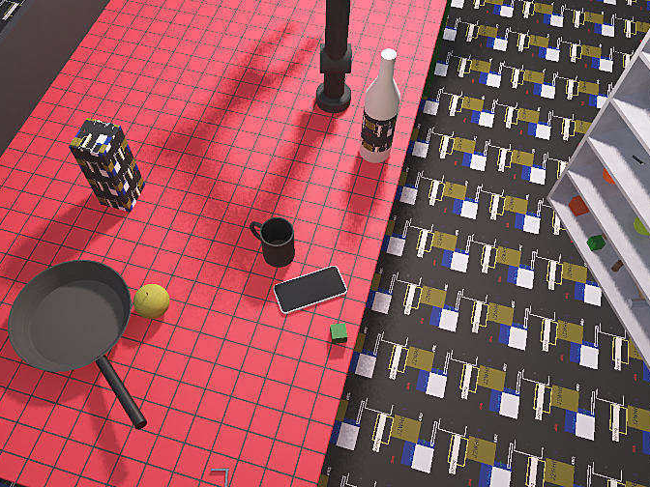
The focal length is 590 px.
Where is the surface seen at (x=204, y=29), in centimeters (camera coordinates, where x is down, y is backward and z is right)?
(-59.6, -163.6, -33.5)

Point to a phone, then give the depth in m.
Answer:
[310,290], 1.233 m

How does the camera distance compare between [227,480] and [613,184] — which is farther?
[613,184]

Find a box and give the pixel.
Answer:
(107, 163)

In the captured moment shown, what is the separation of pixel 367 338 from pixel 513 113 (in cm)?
115.2

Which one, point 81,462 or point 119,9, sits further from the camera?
point 119,9

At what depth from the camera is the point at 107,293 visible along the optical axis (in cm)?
122.5

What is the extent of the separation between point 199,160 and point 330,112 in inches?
13.70

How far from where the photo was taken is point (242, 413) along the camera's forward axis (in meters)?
1.111

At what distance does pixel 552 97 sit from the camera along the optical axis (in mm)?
2443

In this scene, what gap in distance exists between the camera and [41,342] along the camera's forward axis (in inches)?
45.99

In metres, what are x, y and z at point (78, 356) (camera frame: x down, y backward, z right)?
(0.222, -1.156, -0.486)

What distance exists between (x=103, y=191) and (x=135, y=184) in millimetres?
74

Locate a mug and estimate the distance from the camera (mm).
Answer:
(276, 236), 1282 mm

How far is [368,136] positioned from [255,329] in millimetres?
503

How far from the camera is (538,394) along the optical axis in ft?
5.976

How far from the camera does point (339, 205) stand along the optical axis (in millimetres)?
1351

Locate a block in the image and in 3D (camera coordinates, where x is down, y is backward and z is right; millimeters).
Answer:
[339, 333], at (178, -1163, 28)

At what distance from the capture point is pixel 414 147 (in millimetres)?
2298

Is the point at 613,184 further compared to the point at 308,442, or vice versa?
the point at 613,184

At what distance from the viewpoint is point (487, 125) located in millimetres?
2361
